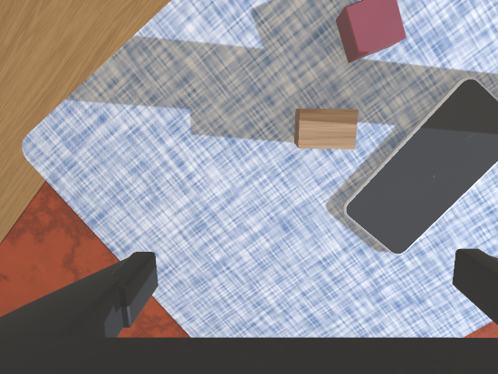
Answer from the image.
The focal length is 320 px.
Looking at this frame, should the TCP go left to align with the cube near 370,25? no
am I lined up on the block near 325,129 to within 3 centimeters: no
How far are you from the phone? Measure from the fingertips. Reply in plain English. Approximately 21.2 centimeters.
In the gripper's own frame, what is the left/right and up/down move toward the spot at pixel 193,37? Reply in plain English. That's 7.2 centimeters to the left and 11.1 centimeters up.
